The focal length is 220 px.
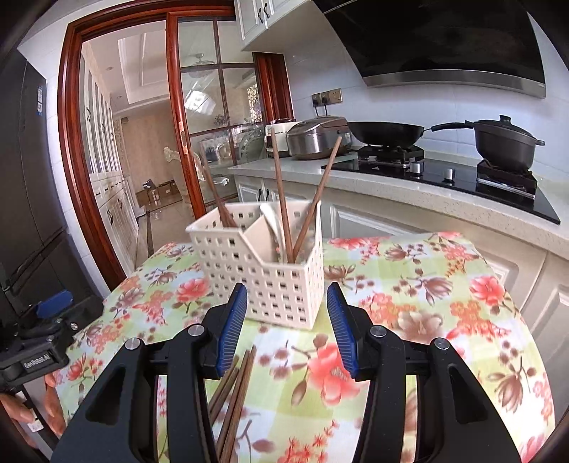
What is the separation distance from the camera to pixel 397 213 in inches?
20.60

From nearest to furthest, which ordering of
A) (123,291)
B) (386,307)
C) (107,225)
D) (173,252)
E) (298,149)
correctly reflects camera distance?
(386,307) < (123,291) < (173,252) < (298,149) < (107,225)

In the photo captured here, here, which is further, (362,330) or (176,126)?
(176,126)

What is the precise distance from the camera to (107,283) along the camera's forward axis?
104.7 centimetres

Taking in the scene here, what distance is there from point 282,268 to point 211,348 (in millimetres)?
153

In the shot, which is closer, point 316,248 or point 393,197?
point 316,248

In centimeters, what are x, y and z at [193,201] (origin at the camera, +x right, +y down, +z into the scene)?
(-61.8, -22.8, 137.2)

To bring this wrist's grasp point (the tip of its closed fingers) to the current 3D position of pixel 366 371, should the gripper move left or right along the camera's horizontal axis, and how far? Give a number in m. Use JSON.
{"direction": "right", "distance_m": 0.028}

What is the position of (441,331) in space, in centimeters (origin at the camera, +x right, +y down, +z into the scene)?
(20.3, 12.5, 21.3)

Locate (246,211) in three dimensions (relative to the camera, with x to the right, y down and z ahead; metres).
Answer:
(-0.056, -0.033, 0.302)

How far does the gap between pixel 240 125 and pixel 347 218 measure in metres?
1.197

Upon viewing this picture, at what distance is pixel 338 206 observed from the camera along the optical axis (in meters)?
0.708

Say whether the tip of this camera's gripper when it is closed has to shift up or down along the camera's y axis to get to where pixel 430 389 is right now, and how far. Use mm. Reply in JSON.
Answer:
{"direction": "down", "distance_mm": 17}

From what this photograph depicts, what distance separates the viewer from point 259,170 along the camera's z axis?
1.008m

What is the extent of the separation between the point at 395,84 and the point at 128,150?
571.7cm

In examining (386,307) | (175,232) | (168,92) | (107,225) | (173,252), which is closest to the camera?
(386,307)

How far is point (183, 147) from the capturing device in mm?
1213

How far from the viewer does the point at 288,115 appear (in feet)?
4.890

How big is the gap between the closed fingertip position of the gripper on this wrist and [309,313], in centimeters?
13.4

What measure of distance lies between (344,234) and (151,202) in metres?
5.398

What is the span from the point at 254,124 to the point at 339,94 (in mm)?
696

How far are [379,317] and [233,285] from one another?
0.198 meters

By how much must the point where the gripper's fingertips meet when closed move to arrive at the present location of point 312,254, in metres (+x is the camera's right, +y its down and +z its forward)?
(0.027, -0.016, 0.107)

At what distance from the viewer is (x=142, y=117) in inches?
160.67

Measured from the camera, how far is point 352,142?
1083 mm

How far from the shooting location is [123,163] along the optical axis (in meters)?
3.789

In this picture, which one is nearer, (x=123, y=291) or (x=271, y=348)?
(x=271, y=348)
